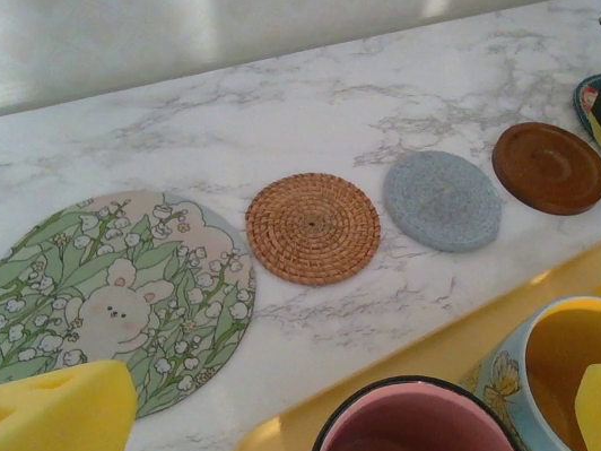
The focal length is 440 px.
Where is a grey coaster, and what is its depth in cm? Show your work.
Position in the image: (441, 200)
Edges: (384, 186), (499, 215)
Apparent span = √((499 − 384)² + (215 − 186)²) = 119 px
True span ≈ 10.3 cm
Distance = focal length × true span / apparent span = 440 × 10.3 / 119 = 38.1 cm
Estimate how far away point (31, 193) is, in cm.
34.6
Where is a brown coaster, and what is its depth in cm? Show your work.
Position in the image: (313, 225)
Edges: (249, 238), (379, 219)
Apparent span = √((379 − 249)² + (238 − 219)²) = 131 px
True span ≈ 10.6 cm
Distance = focal length × true span / apparent span = 440 × 10.6 / 131 = 35.6 cm
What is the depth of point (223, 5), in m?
0.414
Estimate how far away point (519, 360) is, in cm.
19.6
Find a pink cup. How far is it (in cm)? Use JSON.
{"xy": [414, 449], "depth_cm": 25.7}
